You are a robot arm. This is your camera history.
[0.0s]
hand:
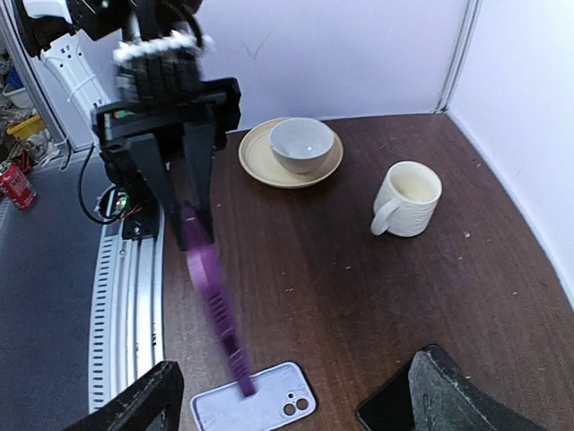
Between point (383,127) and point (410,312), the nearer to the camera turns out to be point (410,312).
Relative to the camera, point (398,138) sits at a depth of 64.3cm.
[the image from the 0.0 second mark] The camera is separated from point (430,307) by 41.1cm.
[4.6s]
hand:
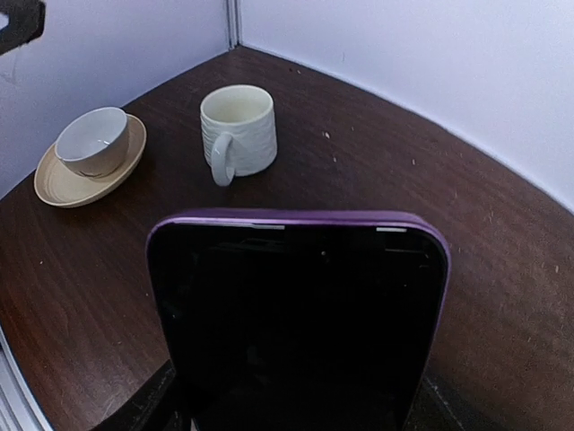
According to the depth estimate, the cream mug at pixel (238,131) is 34.0cm from the camera.
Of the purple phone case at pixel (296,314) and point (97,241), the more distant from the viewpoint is point (97,241).
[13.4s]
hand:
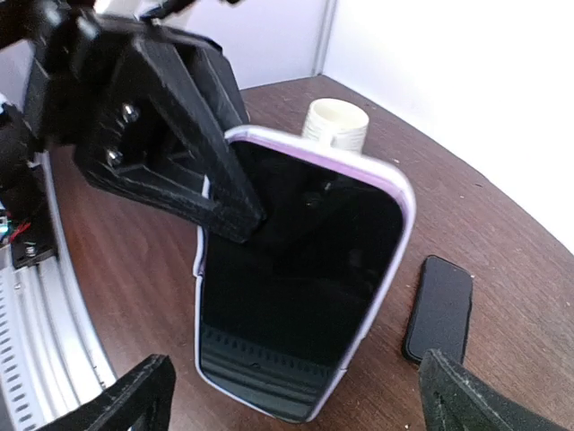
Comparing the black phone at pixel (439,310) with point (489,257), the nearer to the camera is the black phone at pixel (439,310).
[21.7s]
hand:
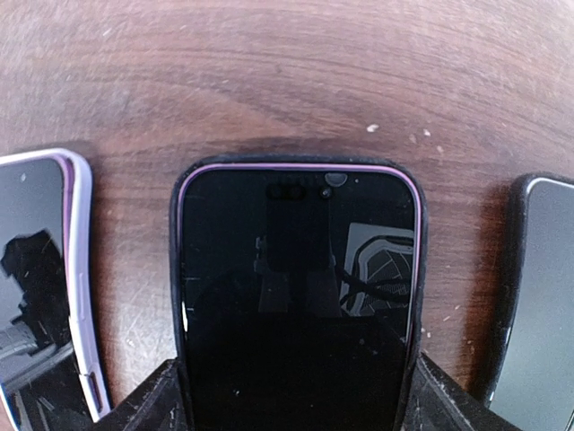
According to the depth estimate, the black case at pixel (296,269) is 8.6cm from the camera.
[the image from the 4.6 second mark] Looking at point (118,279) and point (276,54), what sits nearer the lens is point (118,279).
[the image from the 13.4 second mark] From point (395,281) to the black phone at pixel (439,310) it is 6.6cm.
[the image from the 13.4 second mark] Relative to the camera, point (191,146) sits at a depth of 9.5cm.
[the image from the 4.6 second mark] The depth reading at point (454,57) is 42.1cm.
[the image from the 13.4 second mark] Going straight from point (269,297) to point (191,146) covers 6.8cm.
